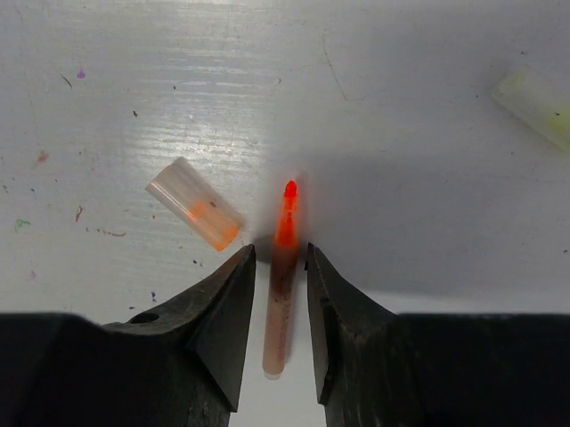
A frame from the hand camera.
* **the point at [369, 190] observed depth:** 135 mm
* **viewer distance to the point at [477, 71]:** 112 mm
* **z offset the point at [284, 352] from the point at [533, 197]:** 49 mm
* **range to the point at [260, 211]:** 144 mm
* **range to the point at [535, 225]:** 133 mm
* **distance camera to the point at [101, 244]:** 161 mm
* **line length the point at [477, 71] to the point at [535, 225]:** 64 mm
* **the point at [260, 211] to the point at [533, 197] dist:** 104 mm
